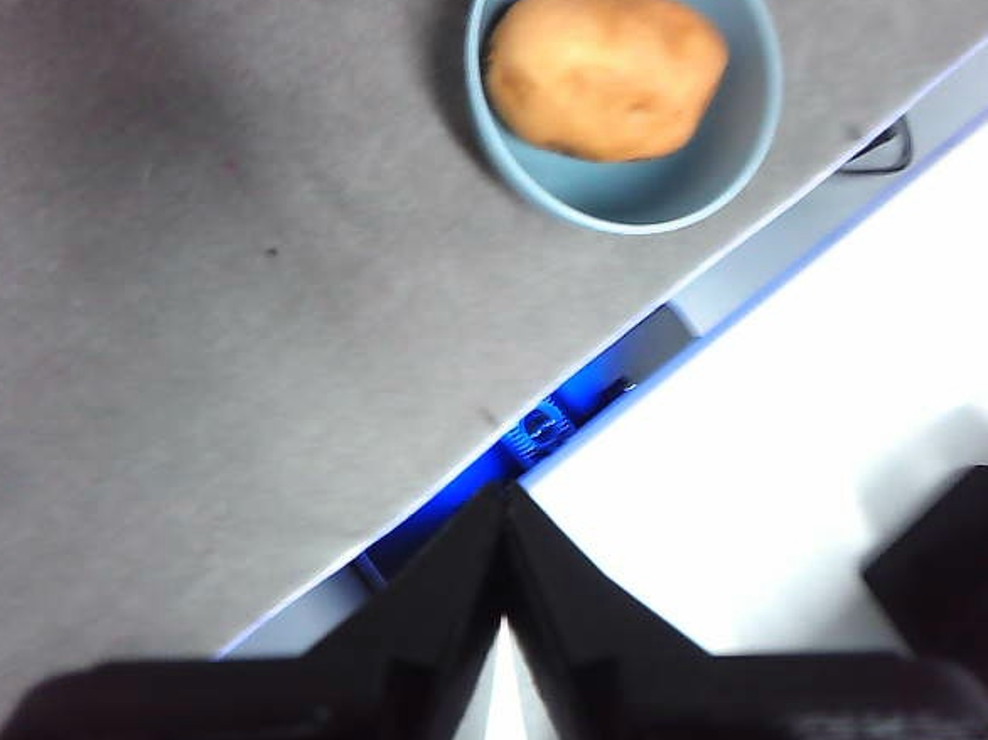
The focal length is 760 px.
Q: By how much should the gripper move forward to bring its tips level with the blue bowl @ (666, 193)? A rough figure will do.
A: 21cm.
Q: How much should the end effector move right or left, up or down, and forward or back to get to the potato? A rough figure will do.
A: 3cm to the right; 7cm up; 19cm forward.
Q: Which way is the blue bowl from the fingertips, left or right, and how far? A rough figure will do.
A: 7cm to the right.
